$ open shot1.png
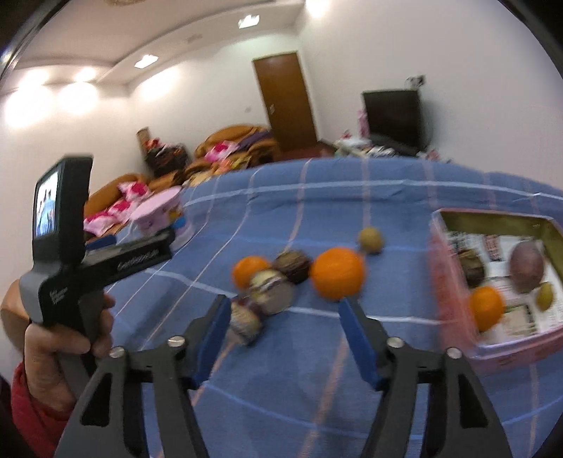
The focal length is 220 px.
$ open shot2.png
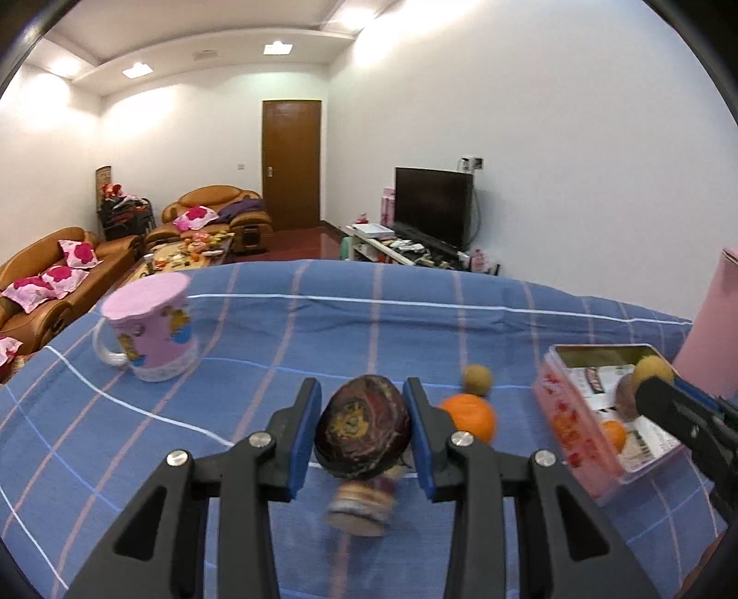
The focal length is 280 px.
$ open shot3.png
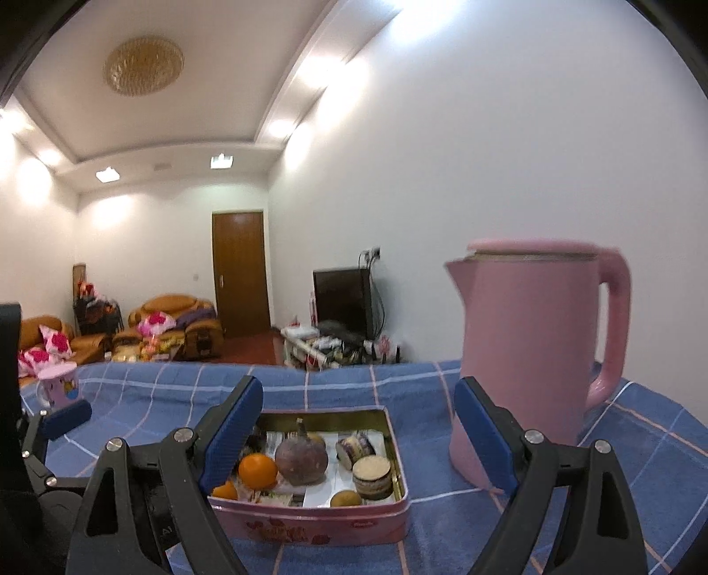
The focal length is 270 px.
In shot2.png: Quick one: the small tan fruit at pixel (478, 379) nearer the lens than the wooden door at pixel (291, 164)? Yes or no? Yes
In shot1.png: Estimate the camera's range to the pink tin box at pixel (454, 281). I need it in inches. 4.5in
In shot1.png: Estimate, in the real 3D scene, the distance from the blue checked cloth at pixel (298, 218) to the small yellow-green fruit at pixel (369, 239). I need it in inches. 4.3in
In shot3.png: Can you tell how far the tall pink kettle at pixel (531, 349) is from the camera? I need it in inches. 6.1in
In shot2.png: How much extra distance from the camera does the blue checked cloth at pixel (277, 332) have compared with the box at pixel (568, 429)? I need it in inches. 5.0in
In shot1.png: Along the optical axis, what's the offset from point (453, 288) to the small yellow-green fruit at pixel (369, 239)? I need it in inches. 3.7in
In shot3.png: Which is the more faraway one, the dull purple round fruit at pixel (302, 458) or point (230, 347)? Point (230, 347)
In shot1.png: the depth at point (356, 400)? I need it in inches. 4.2in
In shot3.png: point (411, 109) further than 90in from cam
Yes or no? No
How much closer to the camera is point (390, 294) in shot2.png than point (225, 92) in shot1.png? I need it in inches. 117.8in
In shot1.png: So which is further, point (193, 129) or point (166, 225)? Point (193, 129)
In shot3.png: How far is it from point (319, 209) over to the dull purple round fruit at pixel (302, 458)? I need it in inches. 98.5in
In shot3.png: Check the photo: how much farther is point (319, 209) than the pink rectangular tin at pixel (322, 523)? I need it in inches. 91.7in
